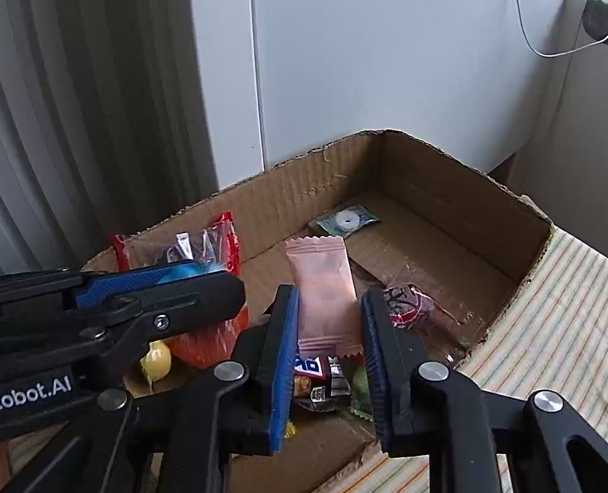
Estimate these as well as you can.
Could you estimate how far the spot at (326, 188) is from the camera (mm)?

294 mm

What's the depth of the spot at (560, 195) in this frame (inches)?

25.4 in

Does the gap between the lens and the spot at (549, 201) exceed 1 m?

No

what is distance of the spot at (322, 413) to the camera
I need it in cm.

19.3 cm

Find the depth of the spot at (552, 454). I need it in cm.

5.0 cm

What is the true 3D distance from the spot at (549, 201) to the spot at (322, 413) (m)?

0.716 m

